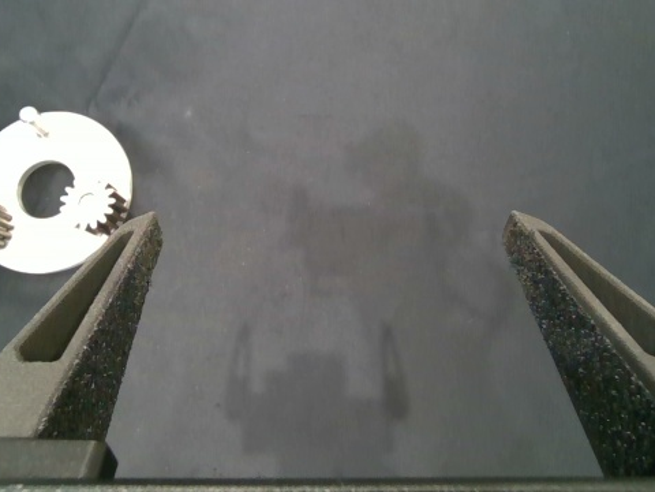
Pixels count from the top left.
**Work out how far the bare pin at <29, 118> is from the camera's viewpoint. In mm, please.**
Its depth is about 340 mm.

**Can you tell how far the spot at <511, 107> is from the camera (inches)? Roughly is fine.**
Roughly 15 in from the viewpoint.

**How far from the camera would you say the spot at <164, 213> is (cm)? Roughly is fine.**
Depth: 35 cm.

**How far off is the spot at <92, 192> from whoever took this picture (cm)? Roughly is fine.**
Around 32 cm.

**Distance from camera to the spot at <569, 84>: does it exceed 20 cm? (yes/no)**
Yes

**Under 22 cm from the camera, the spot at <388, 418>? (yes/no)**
No

